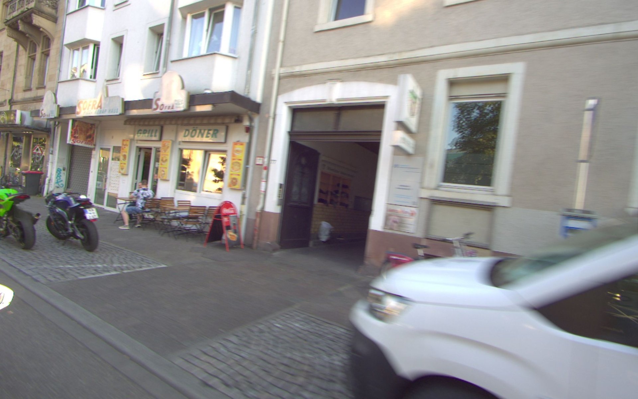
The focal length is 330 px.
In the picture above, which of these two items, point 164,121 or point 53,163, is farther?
point 53,163

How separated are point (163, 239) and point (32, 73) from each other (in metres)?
16.8

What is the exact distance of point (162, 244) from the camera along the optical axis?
766cm

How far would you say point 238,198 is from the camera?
878cm

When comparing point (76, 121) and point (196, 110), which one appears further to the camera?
point (76, 121)

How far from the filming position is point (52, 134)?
15.1m

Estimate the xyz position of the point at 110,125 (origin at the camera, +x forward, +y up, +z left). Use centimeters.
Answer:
(1262, 306, 809)

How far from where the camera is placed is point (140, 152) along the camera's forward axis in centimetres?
1178

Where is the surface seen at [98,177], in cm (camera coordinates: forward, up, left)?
(1302, 118, 883)

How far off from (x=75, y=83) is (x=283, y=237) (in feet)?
37.3

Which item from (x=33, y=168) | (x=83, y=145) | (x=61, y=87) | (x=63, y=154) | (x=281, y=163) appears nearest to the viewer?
(x=281, y=163)

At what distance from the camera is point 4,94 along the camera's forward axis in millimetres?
19014

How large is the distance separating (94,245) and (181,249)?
1657 millimetres

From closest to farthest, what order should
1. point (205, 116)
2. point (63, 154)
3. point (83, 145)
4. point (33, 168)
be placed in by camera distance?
1. point (205, 116)
2. point (83, 145)
3. point (63, 154)
4. point (33, 168)

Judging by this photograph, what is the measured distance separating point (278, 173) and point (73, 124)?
375 inches

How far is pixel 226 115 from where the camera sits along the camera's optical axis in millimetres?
8996

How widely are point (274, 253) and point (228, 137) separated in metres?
3.54

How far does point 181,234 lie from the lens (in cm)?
889

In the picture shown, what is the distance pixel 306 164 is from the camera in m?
9.08

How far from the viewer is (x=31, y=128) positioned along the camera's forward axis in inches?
578

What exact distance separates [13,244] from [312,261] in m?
5.79

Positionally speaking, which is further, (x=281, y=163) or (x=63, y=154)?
(x=63, y=154)

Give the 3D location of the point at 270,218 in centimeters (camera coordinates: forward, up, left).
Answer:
(805, -24, 121)
